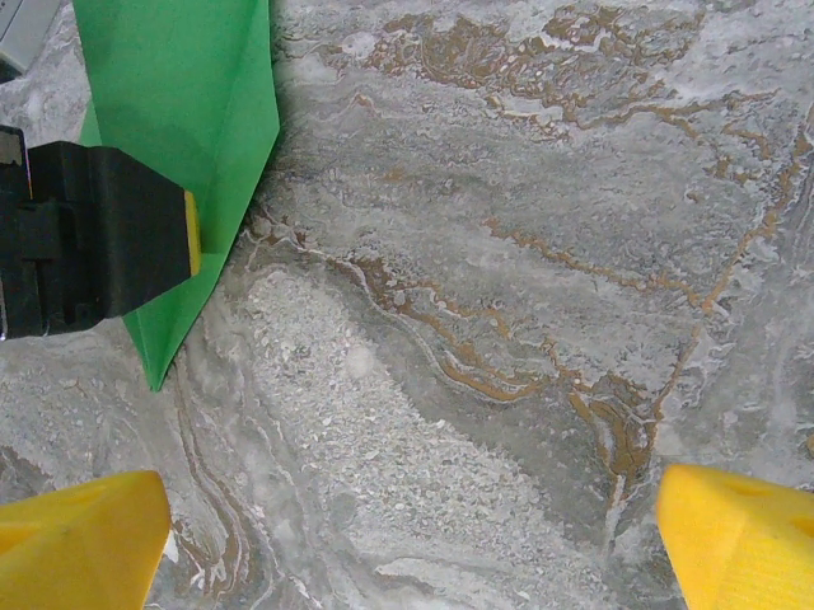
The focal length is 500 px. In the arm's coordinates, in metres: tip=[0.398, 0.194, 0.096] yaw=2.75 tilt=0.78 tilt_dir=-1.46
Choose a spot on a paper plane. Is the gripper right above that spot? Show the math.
Paper plane: pixel (191, 76)
Where the gripper would land: (516, 460)
Offset right in the picture ≈ -0.133 m
Offset up in the picture ≈ 0.169 m
Picture right, in the arm's axes = (cos(yaw), sin(yaw)) = (cos(2.75), sin(2.75)) = (-0.924, 0.382)
Picture up, in the arm's axes = (-sin(yaw), cos(yaw)) = (-0.382, -0.924)
Move = offset right × picture right + offset up × picture up = -0.133 × (-0.924, 0.382) + 0.169 × (-0.382, -0.924) = (0.058, -0.207) m
Goal = tip + move = (0.398, 0.194) + (0.058, -0.207) = (0.456, -0.013) m
Length of the move = √(0.058² + (-0.207)²) = 0.215 m
Lined up (within 0.02 m)? 0.215 ≥ 0.02, so no
